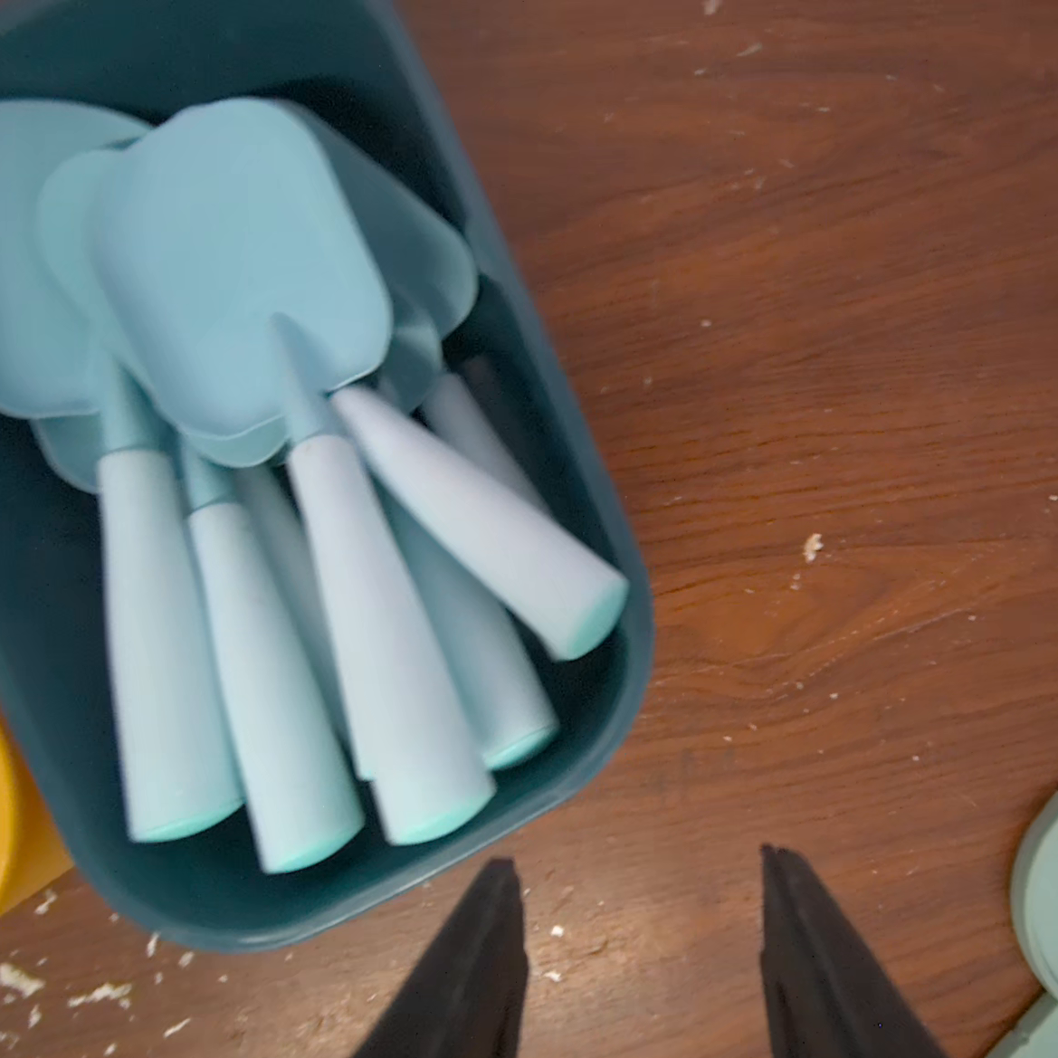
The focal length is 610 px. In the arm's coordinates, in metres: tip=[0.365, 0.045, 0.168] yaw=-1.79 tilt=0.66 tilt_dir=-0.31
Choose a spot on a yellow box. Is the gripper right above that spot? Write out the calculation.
Yellow box: at (7, 888)
Going straight down, the gripper lands at: (589, 795)
Gap right in the picture ≈ -0.160 m
Gap up in the picture ≈ -0.024 m
Picture right, in the arm's axes = (cos(yaw), sin(yaw)) = (cos(-1.79), sin(-1.79)) = (-0.217, -0.976)
Picture up, in the arm's axes = (-sin(yaw), cos(yaw)) = (0.976, -0.217)
Move = gap right × picture right + gap up × picture up = -0.160 × (-0.217, -0.976) + (-0.024) × (0.976, -0.217) = (0.011, 0.161) m
Goal = tip + move = (0.365, 0.045) + (0.011, 0.161) = (0.376, 0.206) m
Length of the move = √(0.011² + 0.161²) = 0.161 m
Lined up (within 0.02 m)? 0.161 ≥ 0.02, so no
